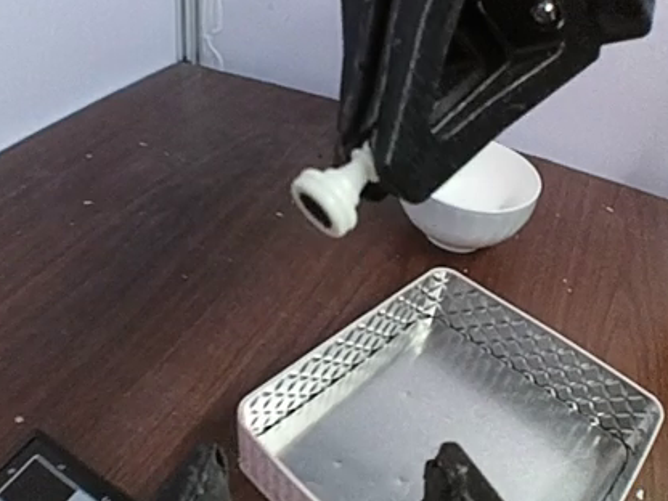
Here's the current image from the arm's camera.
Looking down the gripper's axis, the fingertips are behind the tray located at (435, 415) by 151 mm.
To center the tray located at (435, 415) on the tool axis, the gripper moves 65 mm to the right and 155 mm down.
